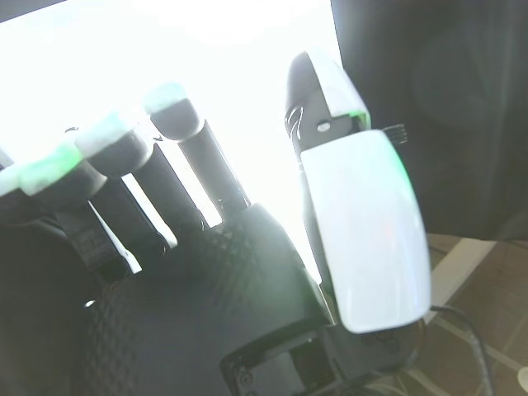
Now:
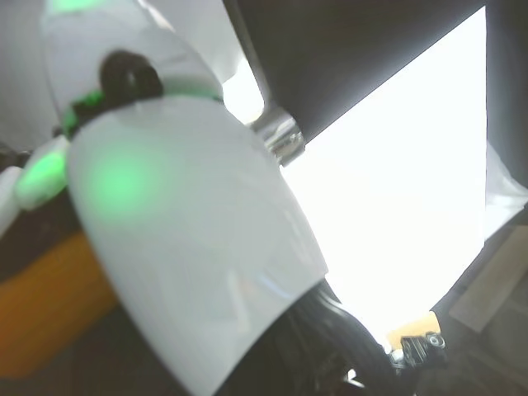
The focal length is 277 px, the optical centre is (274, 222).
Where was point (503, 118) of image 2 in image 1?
[380, 113]
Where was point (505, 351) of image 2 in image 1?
[436, 368]
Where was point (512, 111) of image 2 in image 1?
[386, 108]
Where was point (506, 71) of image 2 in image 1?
[372, 70]
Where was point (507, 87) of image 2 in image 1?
[376, 84]
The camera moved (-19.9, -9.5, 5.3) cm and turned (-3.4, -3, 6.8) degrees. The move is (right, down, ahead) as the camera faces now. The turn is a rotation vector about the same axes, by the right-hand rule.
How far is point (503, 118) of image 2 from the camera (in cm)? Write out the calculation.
Match in image 1: (380, 113)
Lens distortion: too large to triangulate
Depth by eye: about 48.4 cm
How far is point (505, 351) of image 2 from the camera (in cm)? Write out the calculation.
Match in image 1: (436, 368)
Lens distortion: too large to triangulate
Depth by eye: about 161.1 cm
